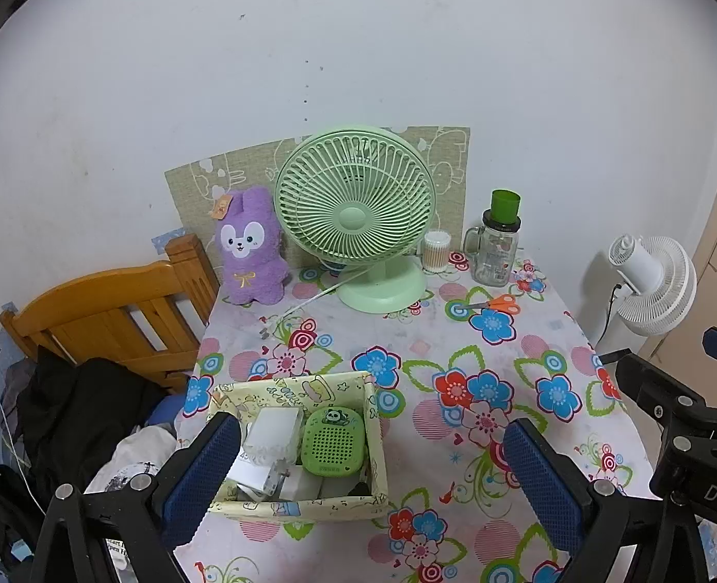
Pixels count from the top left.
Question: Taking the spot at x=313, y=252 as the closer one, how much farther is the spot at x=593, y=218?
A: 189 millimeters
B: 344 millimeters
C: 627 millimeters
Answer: A: 189 millimeters

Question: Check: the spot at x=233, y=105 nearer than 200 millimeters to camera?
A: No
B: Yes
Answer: A: No

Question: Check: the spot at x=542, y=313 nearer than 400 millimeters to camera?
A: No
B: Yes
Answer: A: No

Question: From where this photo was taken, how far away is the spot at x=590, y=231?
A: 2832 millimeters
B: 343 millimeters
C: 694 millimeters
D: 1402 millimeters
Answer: C: 694 millimeters

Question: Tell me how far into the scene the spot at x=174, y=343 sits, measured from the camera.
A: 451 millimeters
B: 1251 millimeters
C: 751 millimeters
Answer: C: 751 millimeters

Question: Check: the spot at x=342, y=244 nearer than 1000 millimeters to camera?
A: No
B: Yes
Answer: B: Yes

